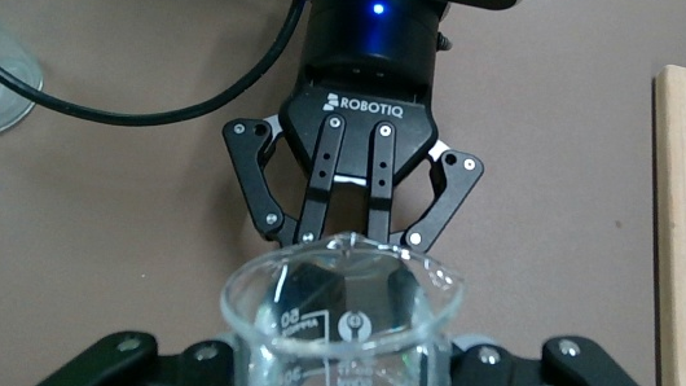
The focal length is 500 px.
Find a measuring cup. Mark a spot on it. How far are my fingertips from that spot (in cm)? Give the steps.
Where the fingertips would meet: pixel (362, 310), depth ≈ 16.4 cm
Measuring cup: pixel (335, 319), depth ≈ 13.0 cm
Forward = object depth - fingertip depth = 13.0 - 16.4 = -3.4 cm
Right of the fingertips ≈ -0.5 cm
Down from the fingertips ≈ -1.0 cm
Straight-line distance = √(forward² + right² + down²) = √((-3.4)² + (-0.5)² + (-1.0)²) = 3.6 cm
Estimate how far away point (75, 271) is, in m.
0.284
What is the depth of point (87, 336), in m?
0.270
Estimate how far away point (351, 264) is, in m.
0.151
